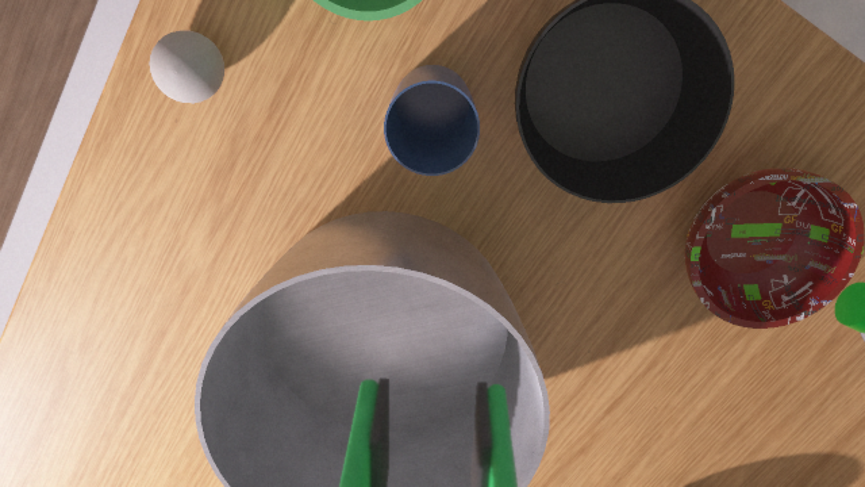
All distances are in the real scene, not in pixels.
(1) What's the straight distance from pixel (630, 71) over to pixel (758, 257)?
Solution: 15.4cm
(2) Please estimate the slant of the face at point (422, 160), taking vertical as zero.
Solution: 1°
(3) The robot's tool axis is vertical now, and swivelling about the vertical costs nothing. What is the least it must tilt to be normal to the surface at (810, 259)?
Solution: 51°
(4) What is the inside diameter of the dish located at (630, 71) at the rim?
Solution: 11.1cm
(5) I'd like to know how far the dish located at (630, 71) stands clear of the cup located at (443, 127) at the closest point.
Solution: 2.1cm
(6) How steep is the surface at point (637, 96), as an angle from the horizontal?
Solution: 0°
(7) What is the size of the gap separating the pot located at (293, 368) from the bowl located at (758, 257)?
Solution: 10.7cm
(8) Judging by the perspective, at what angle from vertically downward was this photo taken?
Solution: 23°
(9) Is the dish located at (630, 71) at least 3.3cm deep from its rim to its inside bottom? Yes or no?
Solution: yes
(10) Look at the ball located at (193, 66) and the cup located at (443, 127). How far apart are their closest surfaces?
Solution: 9.6cm
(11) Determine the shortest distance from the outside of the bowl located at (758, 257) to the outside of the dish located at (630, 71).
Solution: 3.3cm
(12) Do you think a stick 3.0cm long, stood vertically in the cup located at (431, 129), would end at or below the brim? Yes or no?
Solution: yes
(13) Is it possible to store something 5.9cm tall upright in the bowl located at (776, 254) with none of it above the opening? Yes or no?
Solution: no
